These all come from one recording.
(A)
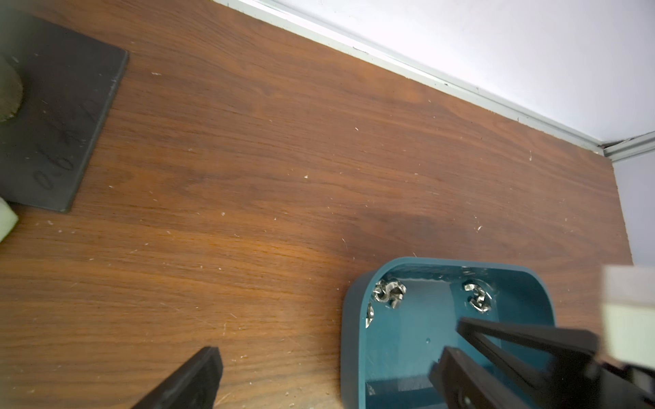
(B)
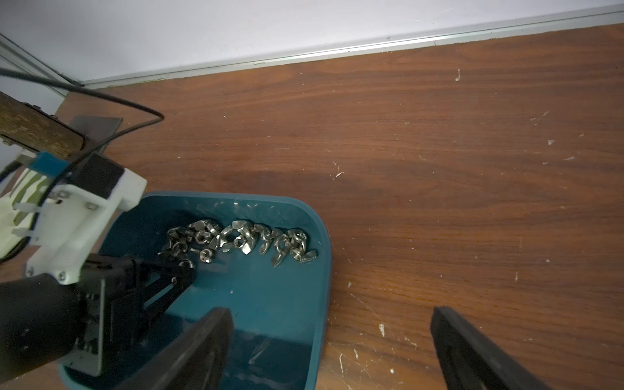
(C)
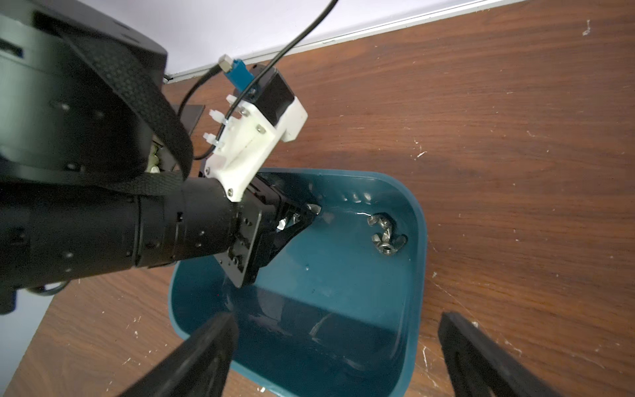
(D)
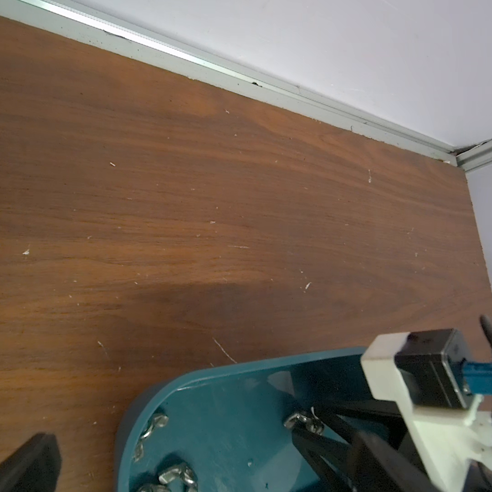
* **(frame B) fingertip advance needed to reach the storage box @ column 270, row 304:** 9.3 cm
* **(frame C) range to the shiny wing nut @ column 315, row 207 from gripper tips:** 17.7 cm
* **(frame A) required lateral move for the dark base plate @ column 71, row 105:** Left
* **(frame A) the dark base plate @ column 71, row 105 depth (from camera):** 18.8 cm
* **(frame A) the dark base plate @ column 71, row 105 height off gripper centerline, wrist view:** Up by 8.3 cm
